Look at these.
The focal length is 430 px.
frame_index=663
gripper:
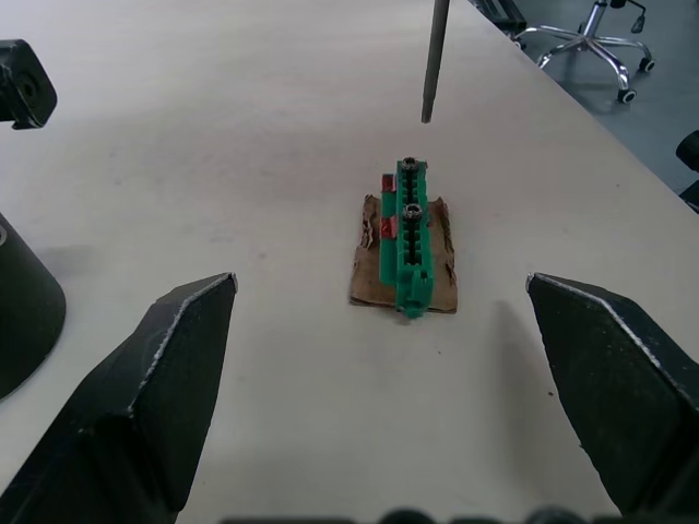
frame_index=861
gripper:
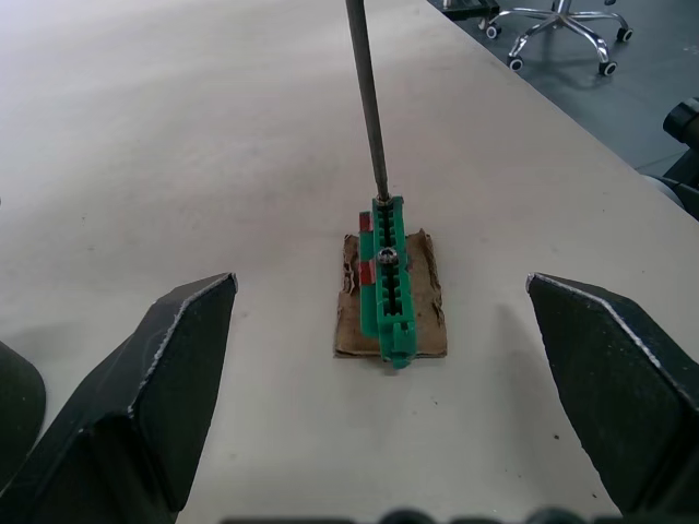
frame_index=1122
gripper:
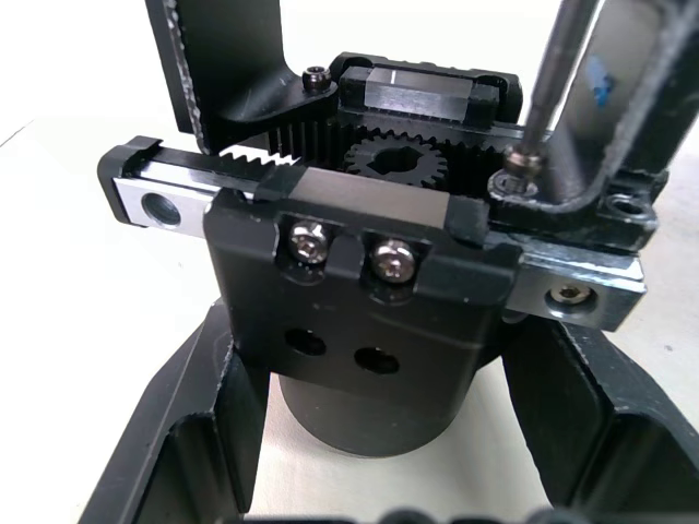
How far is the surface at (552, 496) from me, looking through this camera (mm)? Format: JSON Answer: {"answer_mm": 68}
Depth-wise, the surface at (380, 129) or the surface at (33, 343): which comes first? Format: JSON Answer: {"answer": "surface at (380, 129)"}
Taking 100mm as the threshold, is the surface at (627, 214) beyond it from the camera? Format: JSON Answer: {"answer": false}
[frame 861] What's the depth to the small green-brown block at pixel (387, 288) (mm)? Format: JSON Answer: {"answer_mm": 107}
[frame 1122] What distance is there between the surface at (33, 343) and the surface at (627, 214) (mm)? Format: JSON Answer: {"answer_mm": 135}
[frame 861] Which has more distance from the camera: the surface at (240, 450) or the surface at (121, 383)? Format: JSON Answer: {"answer": "surface at (240, 450)"}
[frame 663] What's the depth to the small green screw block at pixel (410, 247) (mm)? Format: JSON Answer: {"answer_mm": 111}
